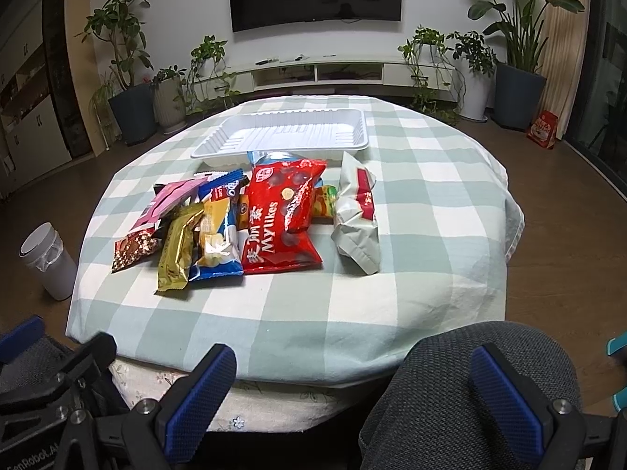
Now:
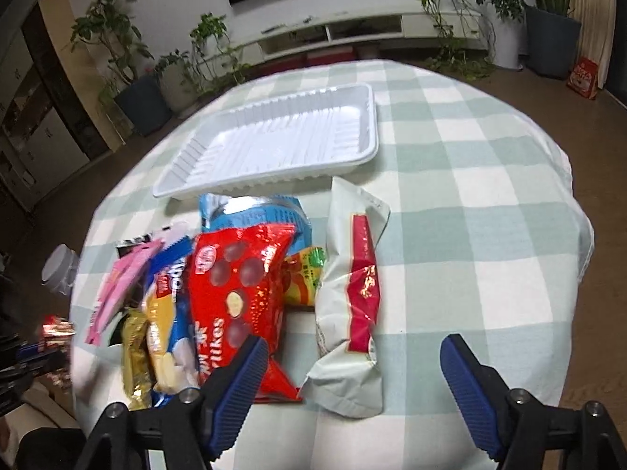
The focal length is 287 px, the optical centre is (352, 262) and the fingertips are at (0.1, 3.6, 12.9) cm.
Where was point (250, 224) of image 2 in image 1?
[294, 160]
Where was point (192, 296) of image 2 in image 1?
[250, 194]
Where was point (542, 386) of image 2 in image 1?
[486, 279]
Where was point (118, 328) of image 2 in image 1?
[164, 226]
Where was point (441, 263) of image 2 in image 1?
[410, 204]
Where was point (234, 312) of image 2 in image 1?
[287, 198]
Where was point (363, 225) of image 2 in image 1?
[363, 174]
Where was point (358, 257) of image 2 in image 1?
[361, 187]
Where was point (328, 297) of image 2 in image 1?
[345, 201]
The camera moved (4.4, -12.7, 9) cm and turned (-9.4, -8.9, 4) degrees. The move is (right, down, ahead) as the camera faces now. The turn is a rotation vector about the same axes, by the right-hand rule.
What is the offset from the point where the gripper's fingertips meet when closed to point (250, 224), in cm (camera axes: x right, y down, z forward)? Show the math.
Match in image 1: (294, 160)
Lens distortion: small
Without the rotation = (294, 160) rotated by (9.4, 8.9, -4) degrees = (328, 109)
Shift in y = 109 − 224 = -115 px
Pixels from centre = 109 − 262 = -153 px
Depth = (focal length × move down − pixels from centre × move ahead) ÷ shift = (287 × (-12.7) − (-153) × 9) ÷ (-115) = (-3644.9 − (-1377)) ÷ (-115) = -2267.9 ÷ (-115) = 19.7 cm
Right of the camera ≈ -7.4 cm
Down from the camera ≈ -2.8 cm
Offset = (right, down, depth) − fingertips = (-7.4, -2.8, 19.7) − (0.1, 3.6, 12.9) = (-7.5, -6.4, 6.8) cm
Between the fingers? no
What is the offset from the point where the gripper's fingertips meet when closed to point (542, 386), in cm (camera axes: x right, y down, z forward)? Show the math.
Match in image 1: (486, 279)
Lens distortion: too large to triangulate
Depth ≈ 15.6 cm
Right of the camera ≈ 13.4 cm
Down from the camera ≈ 8.8 cm
Offset = (right, down, depth) − fingertips = (13.4, 8.8, 15.6) − (0.1, 3.6, 12.9) = (13.3, 5.2, 2.7) cm
Between the fingers? no
